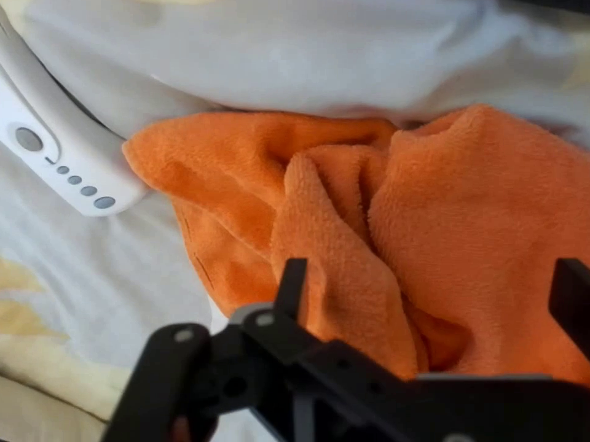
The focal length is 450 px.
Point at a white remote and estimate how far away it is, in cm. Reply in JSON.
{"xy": [35, 110], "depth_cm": 24.1}
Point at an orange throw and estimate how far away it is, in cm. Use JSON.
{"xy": [496, 202], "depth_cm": 21.3}
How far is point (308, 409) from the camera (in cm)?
9.8
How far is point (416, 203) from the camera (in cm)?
20.2
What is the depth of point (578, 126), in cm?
23.6
